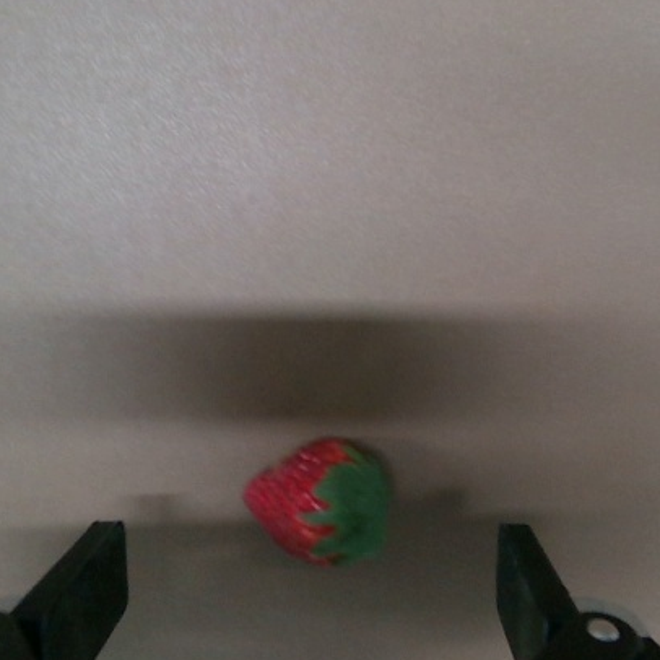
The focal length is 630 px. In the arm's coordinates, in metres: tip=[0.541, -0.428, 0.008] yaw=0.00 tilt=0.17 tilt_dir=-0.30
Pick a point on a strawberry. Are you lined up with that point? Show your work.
Strawberry: at (321, 503)
Where the gripper would land: (313, 537)
Error right in the picture ≈ 0.002 m
Error up in the picture ≈ 0.009 m
Picture right, in the arm's axes = (cos(yaw), sin(yaw)) = (cos(0.00), sin(0.00)) = (1.000, 0.000)
Picture up, in the arm's axes = (-sin(yaw), cos(yaw)) = (0.000, 1.000)
Move = error right · picture right + error up · picture up = 0.002 · (1.000, 0.000) + 0.009 · (0.000, 1.000) = (0.002, 0.009) m
New position = tip + move = (0.541, -0.428) + (0.002, 0.009) = (0.543, -0.419) m
Distance to move = √(0.002² + 0.009²) = 0.009 m
Lined up (within 0.02 m)? 0.009 < 0.02, so yes
